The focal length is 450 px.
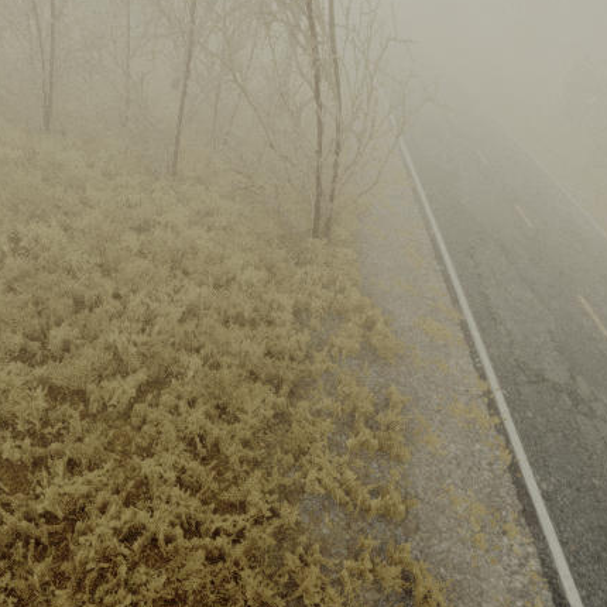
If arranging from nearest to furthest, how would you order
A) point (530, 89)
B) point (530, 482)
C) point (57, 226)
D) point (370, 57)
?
point (530, 482) < point (57, 226) < point (370, 57) < point (530, 89)

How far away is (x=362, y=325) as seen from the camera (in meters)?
8.98

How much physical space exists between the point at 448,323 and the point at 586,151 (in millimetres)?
20592

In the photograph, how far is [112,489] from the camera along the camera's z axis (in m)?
5.67

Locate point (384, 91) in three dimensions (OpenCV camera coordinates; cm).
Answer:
(427, -1112, 2332)

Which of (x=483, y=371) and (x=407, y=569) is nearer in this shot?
(x=407, y=569)

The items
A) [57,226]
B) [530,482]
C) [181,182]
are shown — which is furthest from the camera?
[181,182]

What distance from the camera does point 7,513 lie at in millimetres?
4855

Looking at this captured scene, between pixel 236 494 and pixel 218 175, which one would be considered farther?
pixel 218 175

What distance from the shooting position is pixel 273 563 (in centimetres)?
555

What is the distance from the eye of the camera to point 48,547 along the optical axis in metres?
5.14

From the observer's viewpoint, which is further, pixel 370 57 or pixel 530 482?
pixel 370 57

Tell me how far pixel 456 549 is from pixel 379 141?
15.1 meters

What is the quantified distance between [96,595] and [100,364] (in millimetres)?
3049

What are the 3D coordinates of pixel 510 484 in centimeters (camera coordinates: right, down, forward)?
(325, 283, 707)

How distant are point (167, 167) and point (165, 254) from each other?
3.71m

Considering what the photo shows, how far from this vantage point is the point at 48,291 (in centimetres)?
752

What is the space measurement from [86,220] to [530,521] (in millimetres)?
9053

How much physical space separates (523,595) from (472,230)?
9.68m

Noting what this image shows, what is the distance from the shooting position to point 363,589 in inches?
215

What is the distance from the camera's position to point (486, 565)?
6063 millimetres

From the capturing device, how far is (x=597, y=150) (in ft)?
74.5
